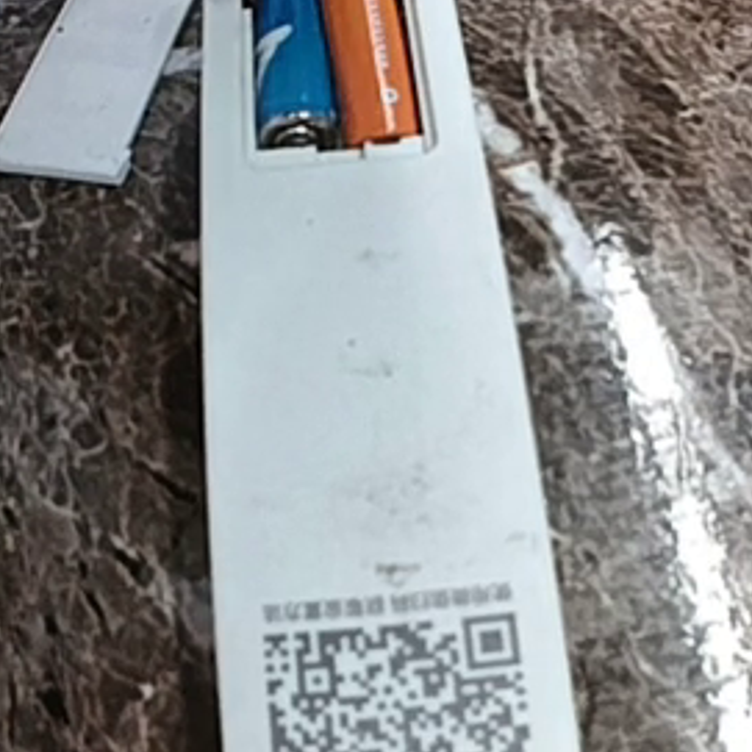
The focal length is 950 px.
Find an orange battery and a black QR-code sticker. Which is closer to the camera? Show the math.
Orange battery: pixel (359, 6), depth ≈ 12.4 cm
Black QR-code sticker: pixel (398, 720), depth ≈ 8.8 cm
Compare the depths: 8.8 < 12.4
Answer: black QR-code sticker
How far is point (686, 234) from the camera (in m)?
0.134
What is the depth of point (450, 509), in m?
0.096
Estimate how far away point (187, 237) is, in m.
0.135
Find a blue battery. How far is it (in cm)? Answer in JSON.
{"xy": [298, 109], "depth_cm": 11.9}
